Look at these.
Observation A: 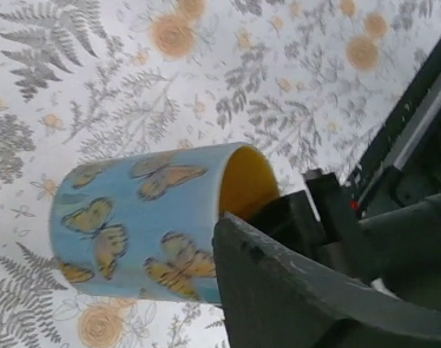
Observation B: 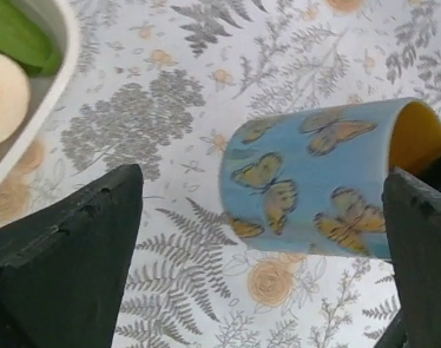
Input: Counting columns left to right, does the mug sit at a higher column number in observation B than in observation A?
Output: yes
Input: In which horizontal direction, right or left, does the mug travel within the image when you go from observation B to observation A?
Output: left
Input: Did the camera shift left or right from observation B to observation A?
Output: right
